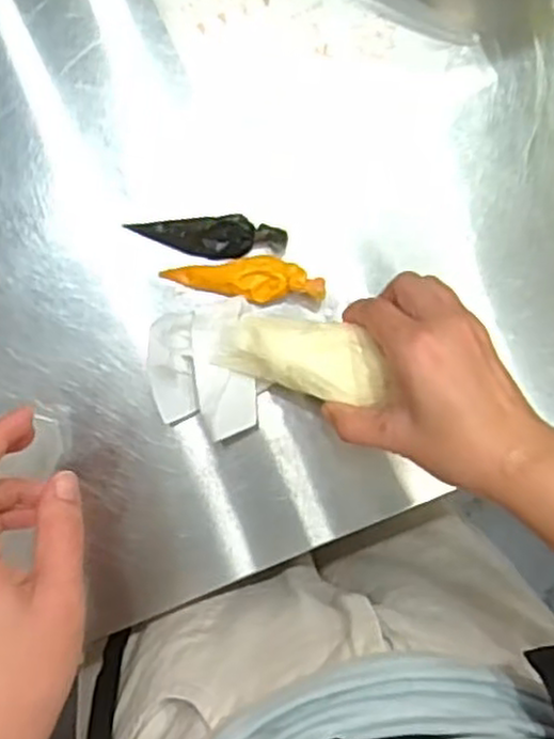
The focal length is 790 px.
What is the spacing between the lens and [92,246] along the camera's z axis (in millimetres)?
466

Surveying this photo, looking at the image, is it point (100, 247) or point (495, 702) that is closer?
point (495, 702)

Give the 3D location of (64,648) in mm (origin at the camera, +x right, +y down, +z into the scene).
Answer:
(-84, 111, 307)

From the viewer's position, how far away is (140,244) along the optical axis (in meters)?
0.467

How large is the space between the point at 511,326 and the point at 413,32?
186 mm

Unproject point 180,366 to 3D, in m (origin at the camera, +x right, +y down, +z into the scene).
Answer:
(-0.056, -0.001, 0.464)

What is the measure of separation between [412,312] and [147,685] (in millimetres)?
258

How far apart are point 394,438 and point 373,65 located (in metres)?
0.229

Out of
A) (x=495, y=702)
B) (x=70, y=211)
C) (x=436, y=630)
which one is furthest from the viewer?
(x=70, y=211)

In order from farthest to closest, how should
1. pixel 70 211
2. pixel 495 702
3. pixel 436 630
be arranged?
pixel 70 211
pixel 436 630
pixel 495 702

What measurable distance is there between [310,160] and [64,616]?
0.301m

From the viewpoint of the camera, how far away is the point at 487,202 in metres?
0.493

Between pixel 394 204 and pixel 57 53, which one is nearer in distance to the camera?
pixel 57 53

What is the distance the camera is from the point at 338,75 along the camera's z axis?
0.476 metres

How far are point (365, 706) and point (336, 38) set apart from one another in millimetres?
369

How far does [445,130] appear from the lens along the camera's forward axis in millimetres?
485

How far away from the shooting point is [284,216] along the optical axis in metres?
0.487

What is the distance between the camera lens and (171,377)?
0.465 meters

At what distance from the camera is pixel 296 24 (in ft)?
1.553

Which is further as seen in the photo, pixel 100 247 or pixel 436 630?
pixel 100 247

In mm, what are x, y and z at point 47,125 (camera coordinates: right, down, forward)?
(-129, -136, 458)

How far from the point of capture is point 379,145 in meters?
0.487

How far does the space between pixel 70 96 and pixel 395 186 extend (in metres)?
0.196
